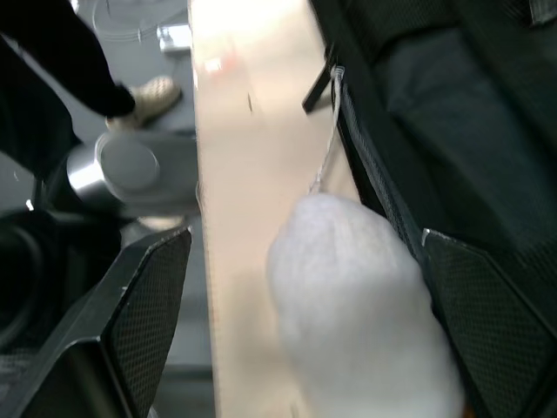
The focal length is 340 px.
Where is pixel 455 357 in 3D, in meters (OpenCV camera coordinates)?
(0.045, 0.038, 0.085)

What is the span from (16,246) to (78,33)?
0.893m

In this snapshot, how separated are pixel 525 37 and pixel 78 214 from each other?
0.317 m

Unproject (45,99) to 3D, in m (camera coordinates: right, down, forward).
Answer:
(-0.600, -0.278, 0.883)

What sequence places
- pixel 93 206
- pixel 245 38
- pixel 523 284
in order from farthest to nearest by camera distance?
pixel 93 206, pixel 245 38, pixel 523 284

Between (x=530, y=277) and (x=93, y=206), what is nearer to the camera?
(x=530, y=277)

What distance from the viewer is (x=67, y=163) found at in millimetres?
305

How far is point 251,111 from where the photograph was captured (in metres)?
0.187

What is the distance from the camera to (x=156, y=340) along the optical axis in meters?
0.073

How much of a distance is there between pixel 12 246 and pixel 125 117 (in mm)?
827

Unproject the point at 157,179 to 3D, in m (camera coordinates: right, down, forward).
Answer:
(-0.113, -0.025, 0.327)

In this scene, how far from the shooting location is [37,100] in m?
0.867

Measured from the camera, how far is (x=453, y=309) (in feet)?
0.277

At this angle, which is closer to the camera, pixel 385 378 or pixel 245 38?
pixel 385 378

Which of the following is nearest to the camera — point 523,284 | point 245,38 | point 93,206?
point 523,284

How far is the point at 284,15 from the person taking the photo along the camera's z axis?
21.2cm

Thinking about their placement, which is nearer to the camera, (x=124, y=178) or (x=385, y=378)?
(x=385, y=378)

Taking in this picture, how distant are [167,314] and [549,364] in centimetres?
7.6

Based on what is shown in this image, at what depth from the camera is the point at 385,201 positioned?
0.119 m

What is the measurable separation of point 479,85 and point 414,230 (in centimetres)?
7.3

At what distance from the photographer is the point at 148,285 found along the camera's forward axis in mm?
71

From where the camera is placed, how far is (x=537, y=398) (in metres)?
0.062

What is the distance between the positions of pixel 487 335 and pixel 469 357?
0.034 feet
